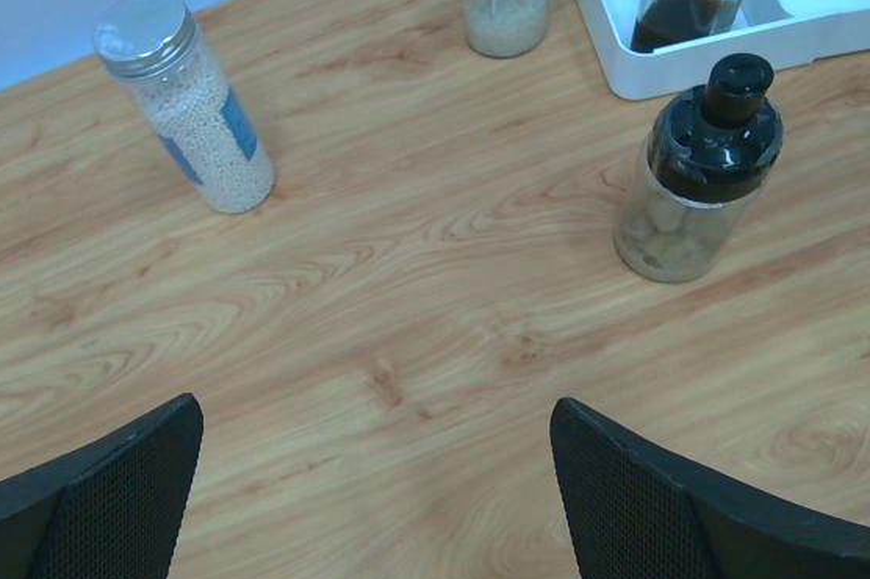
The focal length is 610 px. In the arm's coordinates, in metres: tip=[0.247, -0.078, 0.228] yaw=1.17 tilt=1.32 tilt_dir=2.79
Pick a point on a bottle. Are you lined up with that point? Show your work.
Bottle: pixel (708, 155)
Where the gripper would land if lowered vertically: (457, 533)
Offset right in the picture ~ 0.137 m
Offset up in the picture ~ 0.151 m
Picture right, in the arm's axes = (cos(yaw), sin(yaw)) = (cos(1.17), sin(1.17)) = (0.390, 0.921)
Picture up, in the arm's axes = (-sin(yaw), cos(yaw)) = (-0.921, 0.390)
Move = offset right * picture right + offset up * picture up = 0.137 * (0.390, 0.921) + 0.151 * (-0.921, 0.390) = (-0.086, 0.185) m
New position = tip + move = (0.247, -0.078) + (-0.086, 0.185) = (0.161, 0.107) m
Distance to move = sqrt((-0.086)**2 + 0.185**2) = 0.204 m
Lined up (within 0.02 m)? 0.204 >= 0.02, so no
